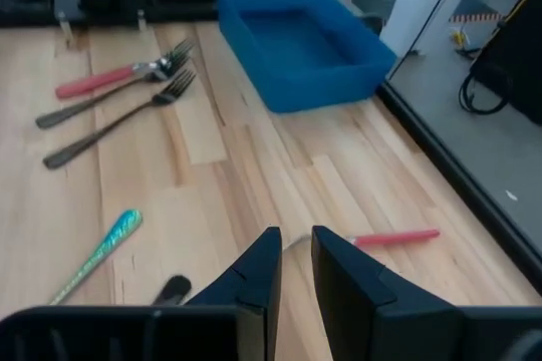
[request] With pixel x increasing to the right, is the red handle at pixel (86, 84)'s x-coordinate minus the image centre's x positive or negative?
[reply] negative
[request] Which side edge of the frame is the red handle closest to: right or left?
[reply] left
